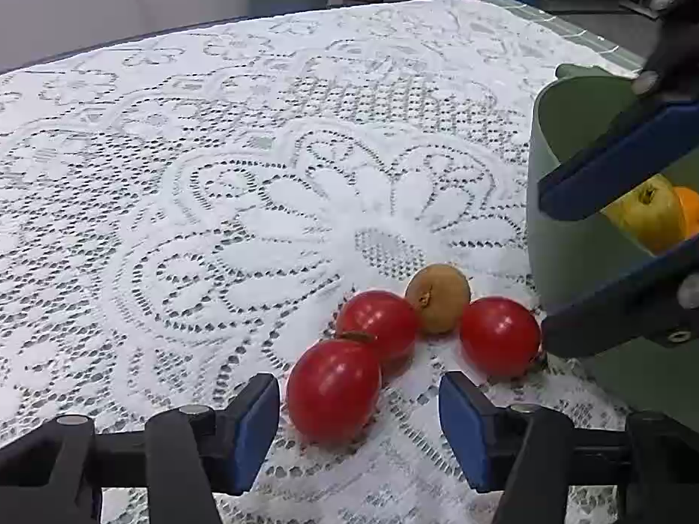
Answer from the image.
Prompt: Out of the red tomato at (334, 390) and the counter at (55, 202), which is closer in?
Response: I'd say the red tomato.

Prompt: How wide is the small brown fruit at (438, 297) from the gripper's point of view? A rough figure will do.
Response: Roughly 23 millimetres.

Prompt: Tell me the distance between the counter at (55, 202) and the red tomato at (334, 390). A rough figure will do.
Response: Just about 185 millimetres.

